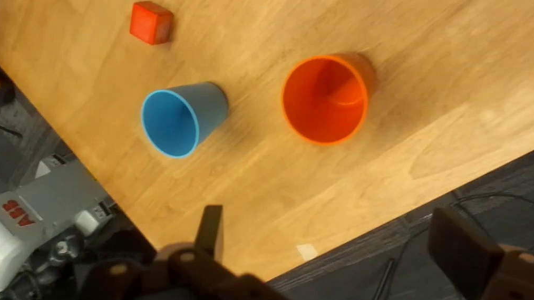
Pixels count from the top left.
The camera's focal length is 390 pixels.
**Is the orange cup at (x=329, y=85) the wrong answer to 'which is more to the right in this image, the orange cup at (x=329, y=85) or the blue cup at (x=170, y=110)?'
Answer in JSON.**
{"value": "no"}

**Looking from the camera, where would a wedge on the blue cup at (x=170, y=110) stop it from drifting sideways into the orange cup at (x=329, y=85), right or left? Answer in JSON.**
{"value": "right"}

